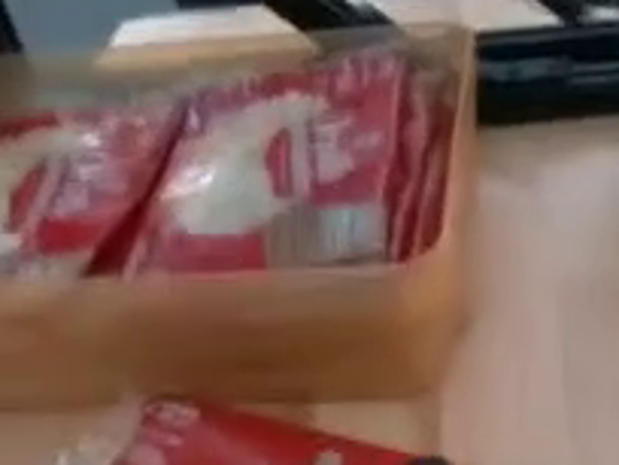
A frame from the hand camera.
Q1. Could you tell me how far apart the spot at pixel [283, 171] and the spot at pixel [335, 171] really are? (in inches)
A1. 0.8 inches or so.

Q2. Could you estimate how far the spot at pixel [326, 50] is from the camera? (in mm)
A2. About 479 millimeters from the camera.

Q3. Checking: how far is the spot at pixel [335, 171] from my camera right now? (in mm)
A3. The depth is 379 millimeters.

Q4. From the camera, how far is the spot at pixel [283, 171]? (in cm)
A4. It's roughly 38.6 centimeters from the lens.

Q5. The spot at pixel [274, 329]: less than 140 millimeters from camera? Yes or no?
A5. no

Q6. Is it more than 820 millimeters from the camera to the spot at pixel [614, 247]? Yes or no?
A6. no

